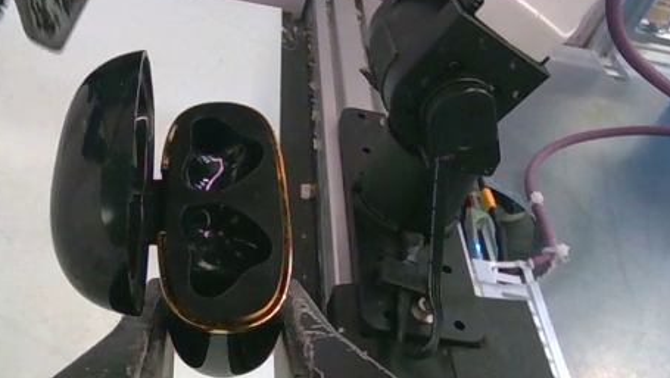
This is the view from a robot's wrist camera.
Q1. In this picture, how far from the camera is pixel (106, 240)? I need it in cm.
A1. 9.1 centimetres

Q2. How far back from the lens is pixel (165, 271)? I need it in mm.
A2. 104 millimetres

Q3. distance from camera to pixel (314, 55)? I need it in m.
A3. 0.560 metres

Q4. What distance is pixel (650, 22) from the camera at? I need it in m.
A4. 0.757 metres

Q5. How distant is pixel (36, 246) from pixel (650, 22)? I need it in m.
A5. 0.696 metres

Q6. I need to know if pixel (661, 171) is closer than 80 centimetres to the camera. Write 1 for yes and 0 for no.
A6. 1

